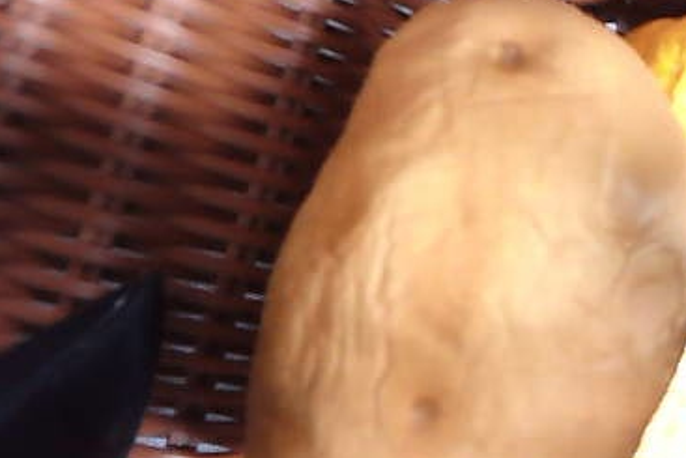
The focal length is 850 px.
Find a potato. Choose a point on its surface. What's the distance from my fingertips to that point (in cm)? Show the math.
Where the fingertips would meet: pixel (426, 296), depth ≈ 13.3 cm
Potato: pixel (481, 305), depth ≈ 10.0 cm
Ahead = object depth - fingertip depth = 10.0 - 13.3 = -3.3 cm
Right of the fingertips ≈ 0.6 cm
Down from the fingertips ≈ -0.6 cm
Straight-line distance = sqrt(ahead^2 + right^2 + down^2) = sqrt((-3.3)^2 + 0.6^2 + (-0.6)^2) = 3.4 cm
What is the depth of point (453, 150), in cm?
10.6
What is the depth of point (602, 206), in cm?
10.5
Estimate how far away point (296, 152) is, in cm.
16.5
